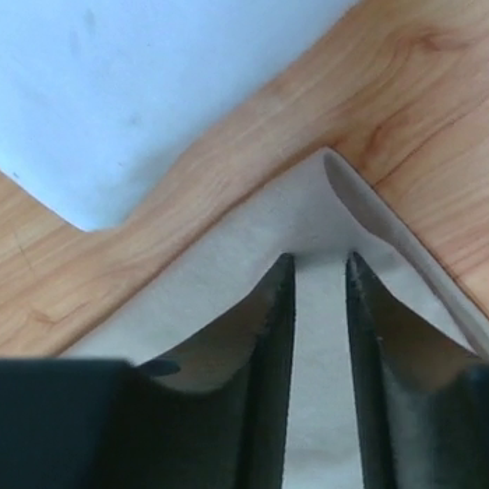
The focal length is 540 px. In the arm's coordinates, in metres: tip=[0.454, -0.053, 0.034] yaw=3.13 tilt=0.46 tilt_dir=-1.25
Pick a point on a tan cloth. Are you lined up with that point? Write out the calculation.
Tan cloth: pixel (317, 214)
Spot straight below the gripper: (327, 251)
Gap right in the picture ≈ -0.003 m
Gap up in the picture ≈ 0.012 m
Picture right, in the arm's axes = (cos(yaw), sin(yaw)) = (cos(3.13), sin(3.13)) = (-1.000, 0.012)
Picture up, in the arm's axes = (-sin(yaw), cos(yaw)) = (-0.012, -1.000)
Move = gap right * picture right + gap up * picture up = -0.003 * (-1.000, 0.012) + 0.012 * (-0.012, -1.000) = (0.003, -0.012) m
Target = tip + move = (0.454, -0.053) + (0.003, -0.012) = (0.457, -0.065) m
Length of the move = sqrt(0.003^2 + (-0.012)^2) = 0.012 m
Lined up (within 0.02 m)? 0.012 < 0.02, so yes
